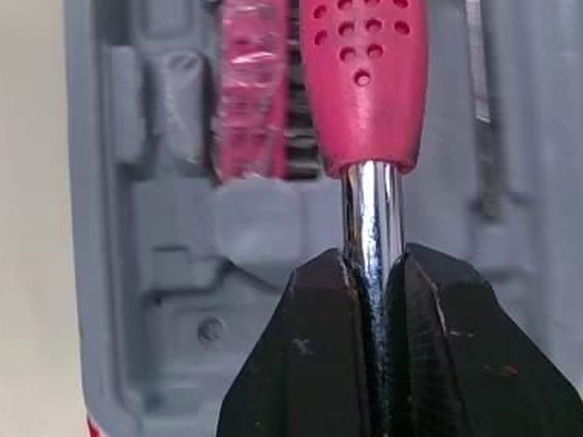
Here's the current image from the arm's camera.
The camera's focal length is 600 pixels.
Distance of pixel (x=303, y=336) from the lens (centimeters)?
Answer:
Depth: 7.0cm.
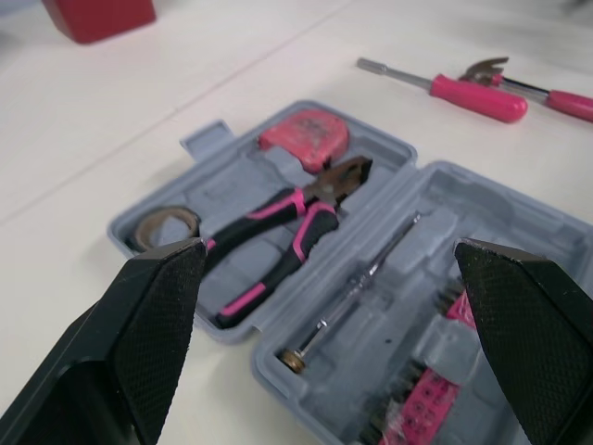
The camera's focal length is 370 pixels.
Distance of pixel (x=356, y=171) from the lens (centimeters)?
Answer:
Depth: 26.1cm.
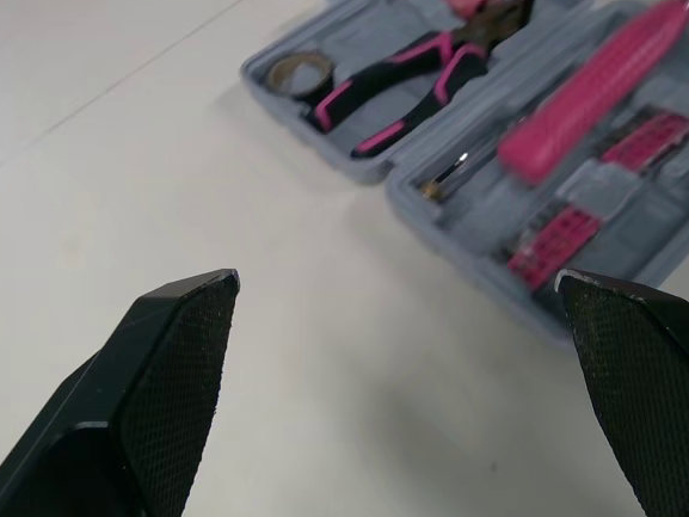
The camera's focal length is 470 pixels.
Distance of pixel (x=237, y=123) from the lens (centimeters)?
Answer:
Depth: 28.3cm.
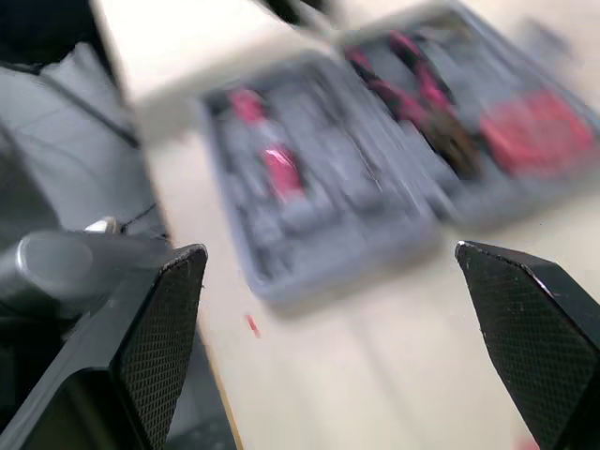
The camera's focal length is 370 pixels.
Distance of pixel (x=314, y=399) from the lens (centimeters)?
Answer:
Depth: 19.4cm.
